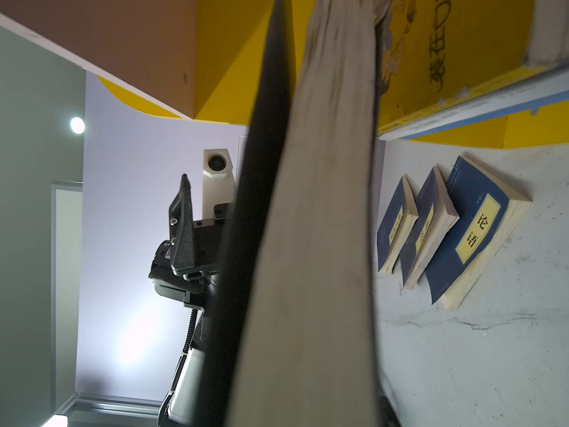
What depth does the camera see point (524,101) at in m? No need to be exact. Leave out the unit.
0.13
From where this photo was taken, how far away is the yellow cartoon book at pixel (443,67) in m? No need to be exact. Leave out the unit.
0.13
I'd like the distance from the camera to point (54,198). I need it in m. No need to be exact. Leave out the unit.
0.94
Between point (67,37) and point (522,285), what's closest to the camera?
point (67,37)
Quick one: point (410,42) or point (137,127), which is farther out from the camera?
point (137,127)
Find the distance between point (536,402) and the yellow cartoon book at pixel (443,67). I need it in m. No need to be exact. Leave out the unit.
0.33
